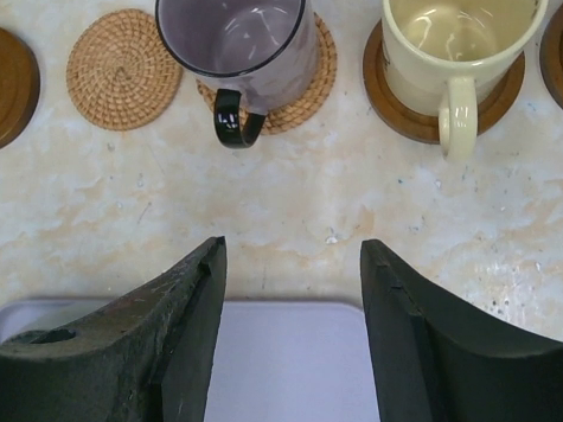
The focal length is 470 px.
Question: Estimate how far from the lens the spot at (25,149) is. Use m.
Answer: Approximately 0.387 m

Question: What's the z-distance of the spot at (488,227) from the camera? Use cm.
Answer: Approximately 30.7 cm

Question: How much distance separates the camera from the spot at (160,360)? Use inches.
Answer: Approximately 3.3 in

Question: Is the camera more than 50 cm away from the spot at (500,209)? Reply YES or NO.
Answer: NO

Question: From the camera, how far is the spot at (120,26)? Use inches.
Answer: Approximately 14.6 in

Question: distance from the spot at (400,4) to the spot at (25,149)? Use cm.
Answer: Approximately 31.4 cm

